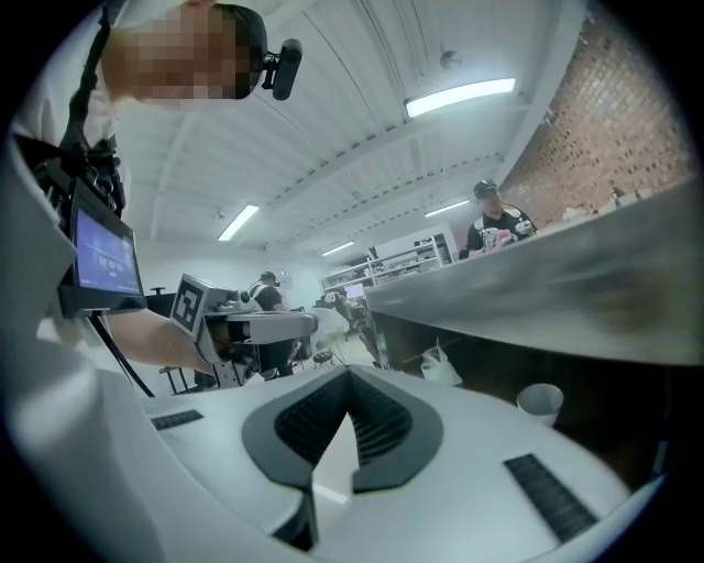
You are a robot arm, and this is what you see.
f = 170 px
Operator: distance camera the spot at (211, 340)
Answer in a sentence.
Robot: The range from the camera to the spot at (211, 340) is 0.145 meters.
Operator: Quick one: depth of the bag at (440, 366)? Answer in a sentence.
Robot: Along the camera's viewing axis, the bag at (440, 366) is 0.373 meters out.
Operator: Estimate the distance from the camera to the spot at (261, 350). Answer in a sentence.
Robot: The image puts the spot at (261, 350) at a depth of 0.174 meters.
